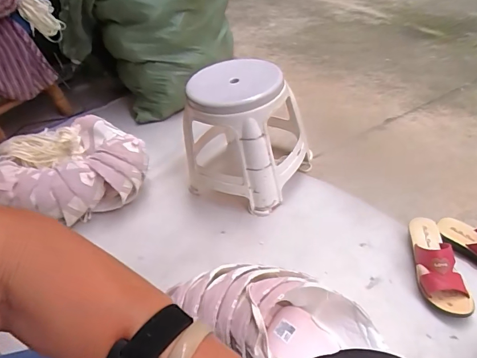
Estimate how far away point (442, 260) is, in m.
0.742
